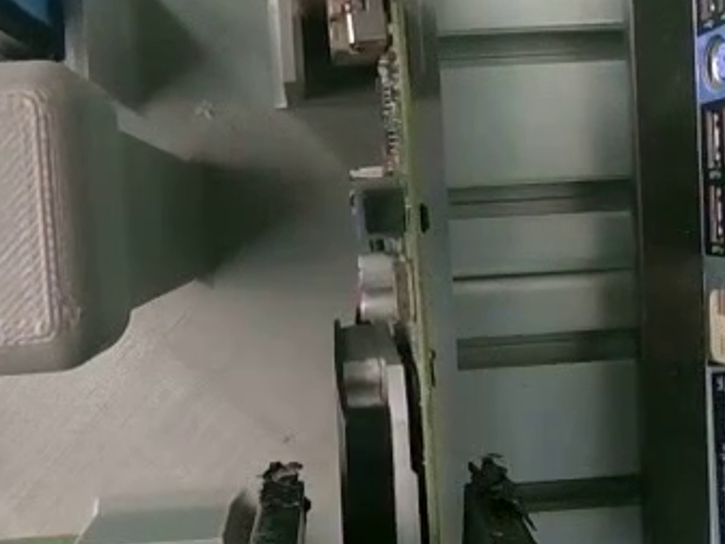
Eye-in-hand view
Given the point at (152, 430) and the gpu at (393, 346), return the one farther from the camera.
the point at (152, 430)
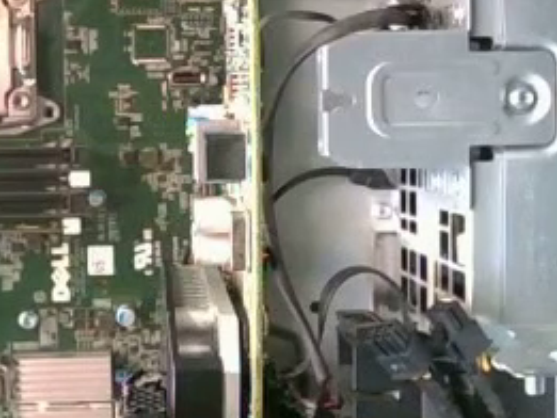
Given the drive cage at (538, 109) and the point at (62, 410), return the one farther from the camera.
the point at (62, 410)
